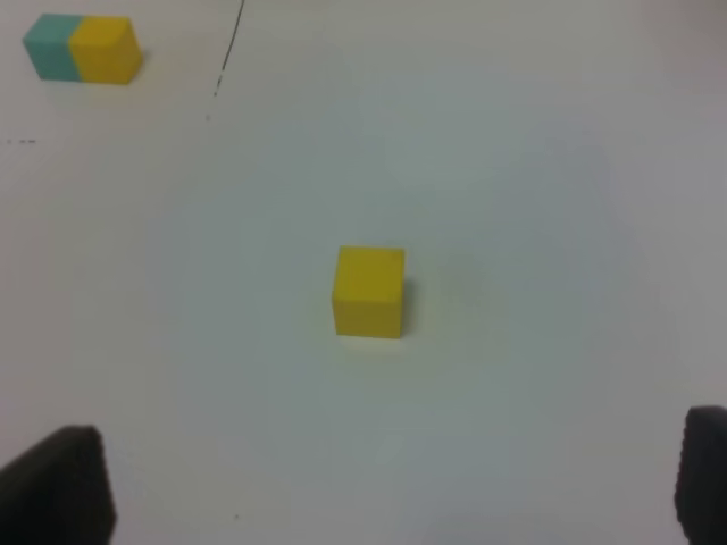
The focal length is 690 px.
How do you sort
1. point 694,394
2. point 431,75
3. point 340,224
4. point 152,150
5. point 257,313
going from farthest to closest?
point 431,75
point 152,150
point 340,224
point 257,313
point 694,394

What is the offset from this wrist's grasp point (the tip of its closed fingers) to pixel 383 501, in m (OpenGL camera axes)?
(0.006, -0.087, -0.237)

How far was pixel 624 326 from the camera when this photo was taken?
1.386ft

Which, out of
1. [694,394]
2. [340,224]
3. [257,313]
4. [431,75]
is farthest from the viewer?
[431,75]

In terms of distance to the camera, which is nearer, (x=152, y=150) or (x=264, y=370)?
(x=264, y=370)

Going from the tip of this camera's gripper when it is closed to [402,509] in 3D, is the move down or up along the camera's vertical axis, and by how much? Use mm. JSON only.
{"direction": "down", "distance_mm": 90}

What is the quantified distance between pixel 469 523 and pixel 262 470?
11.0 cm

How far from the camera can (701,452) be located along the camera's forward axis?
4.39 inches

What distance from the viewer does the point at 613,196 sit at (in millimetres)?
492

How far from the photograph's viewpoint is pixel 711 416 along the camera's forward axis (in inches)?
4.32

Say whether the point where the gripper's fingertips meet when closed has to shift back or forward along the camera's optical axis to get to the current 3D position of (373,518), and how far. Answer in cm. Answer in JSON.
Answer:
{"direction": "forward", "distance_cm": 23.1}

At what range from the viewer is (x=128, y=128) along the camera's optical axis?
0.55 m

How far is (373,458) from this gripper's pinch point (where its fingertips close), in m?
0.26

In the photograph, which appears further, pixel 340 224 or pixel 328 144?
pixel 328 144

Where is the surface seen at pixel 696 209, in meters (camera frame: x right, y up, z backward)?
(0.229, 0.044, -0.483)

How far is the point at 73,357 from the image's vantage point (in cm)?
41.6

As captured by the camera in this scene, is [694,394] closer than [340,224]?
Yes

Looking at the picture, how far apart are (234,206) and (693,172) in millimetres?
332

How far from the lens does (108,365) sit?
41.2 centimetres

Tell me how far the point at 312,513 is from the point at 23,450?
16.3cm

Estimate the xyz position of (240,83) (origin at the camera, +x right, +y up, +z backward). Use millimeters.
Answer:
(-106, 160, -585)

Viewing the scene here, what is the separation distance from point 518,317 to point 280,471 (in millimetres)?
171

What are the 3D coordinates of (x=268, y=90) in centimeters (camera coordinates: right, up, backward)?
(-8.1, 15.3, -57.9)

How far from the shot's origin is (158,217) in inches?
19.22

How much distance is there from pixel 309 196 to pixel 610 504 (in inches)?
10.98

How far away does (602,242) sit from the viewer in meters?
0.47
